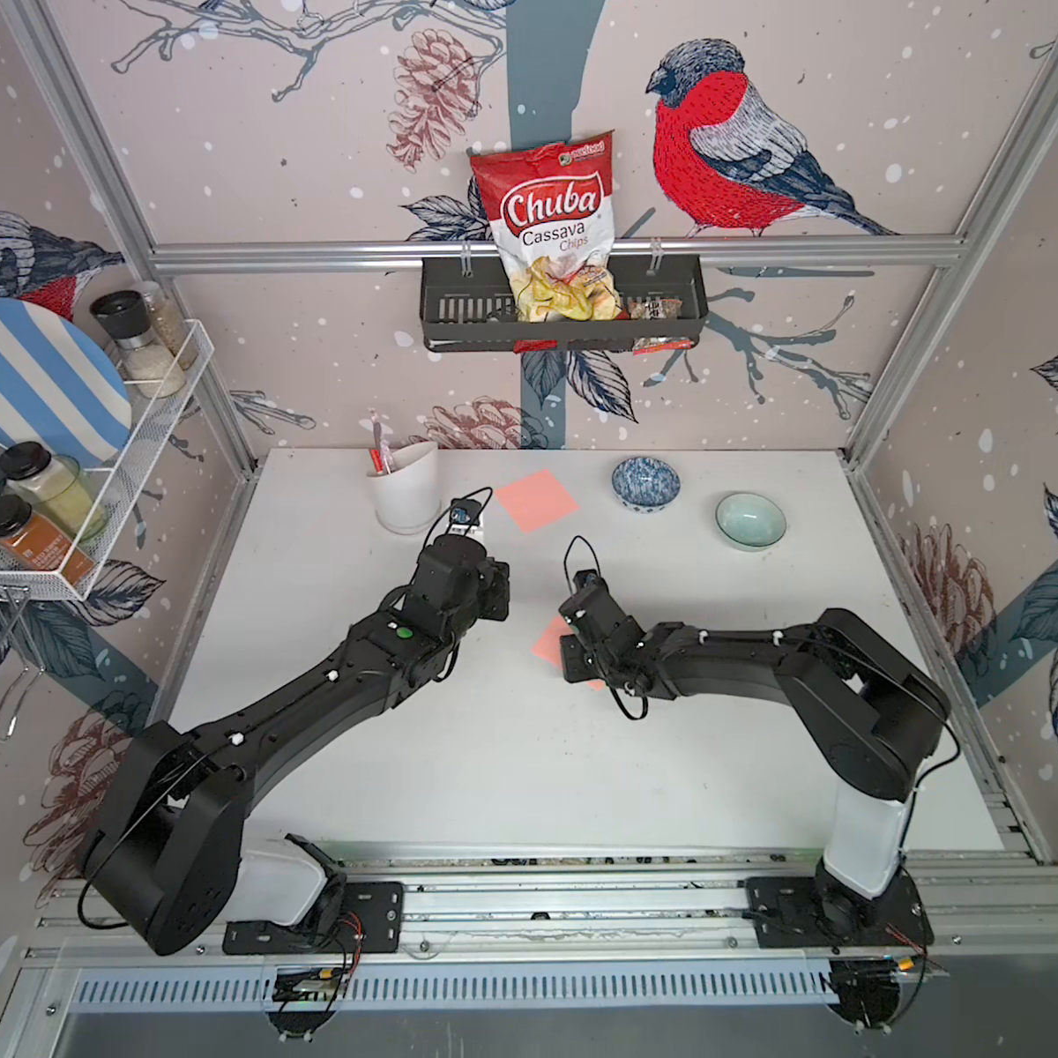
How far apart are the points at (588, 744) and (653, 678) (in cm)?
24.5
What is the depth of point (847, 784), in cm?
52.1
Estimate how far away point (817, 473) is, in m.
1.216
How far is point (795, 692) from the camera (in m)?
0.506
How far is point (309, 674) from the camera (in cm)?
55.0
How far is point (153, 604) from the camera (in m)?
0.995
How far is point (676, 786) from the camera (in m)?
0.850
